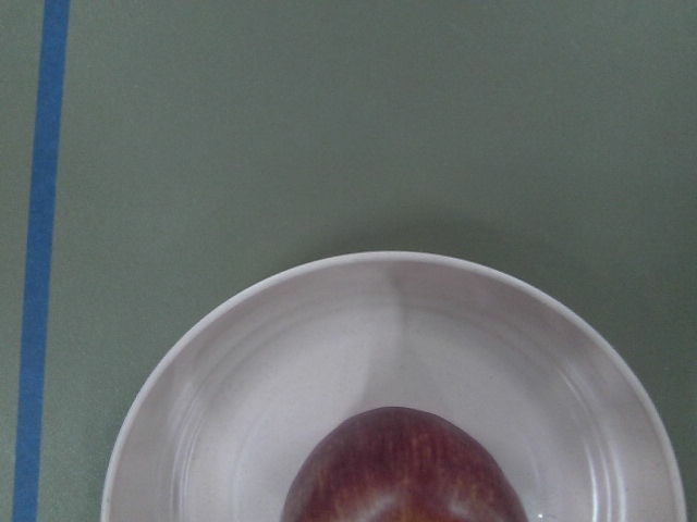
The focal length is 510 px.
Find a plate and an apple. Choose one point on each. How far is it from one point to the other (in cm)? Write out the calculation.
Plate: pixel (342, 336), depth: about 19.1 cm
Apple: pixel (393, 464), depth: about 15.2 cm
Gap across the image: about 3.7 cm
Depth gap = 19.1 - 15.2 = 3.9 cm
Distance = sqrt(gap across the image^2 + depth gap^2) = sqrt(3.7^2 + 3.9^2) = 5.4 cm
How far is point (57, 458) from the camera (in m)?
0.205
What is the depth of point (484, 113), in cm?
19.4
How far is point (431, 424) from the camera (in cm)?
16.9
